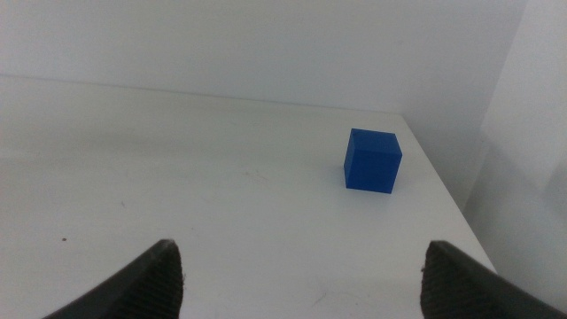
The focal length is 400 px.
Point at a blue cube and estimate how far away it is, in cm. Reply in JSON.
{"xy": [370, 159], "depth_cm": 43.2}
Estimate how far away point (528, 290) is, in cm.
54.0
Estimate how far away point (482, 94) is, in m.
0.657
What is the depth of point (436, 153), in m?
0.711
